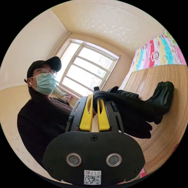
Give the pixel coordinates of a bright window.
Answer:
[88,68]

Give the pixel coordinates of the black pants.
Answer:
(137, 105)

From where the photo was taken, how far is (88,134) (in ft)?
0.156

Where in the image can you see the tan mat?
[166, 141]

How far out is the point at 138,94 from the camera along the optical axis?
21.75 inches
